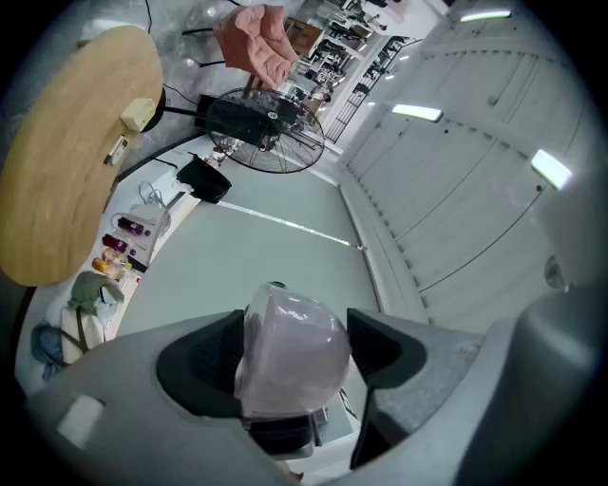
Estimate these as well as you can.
Q1. Point x=280, y=166 or point x=219, y=193, which one's closer?
A1. point x=280, y=166

Q2. Find the depth of point x=317, y=208. Measure in cm. Leave out the unit.
A2. 203.0

Q3. Point x=275, y=145 or point x=433, y=255: which one is nearer the camera?
A3. point x=275, y=145

Q4. distance camera point x=193, y=209
Measure in cm. Leave out the unit.
A4. 108.0

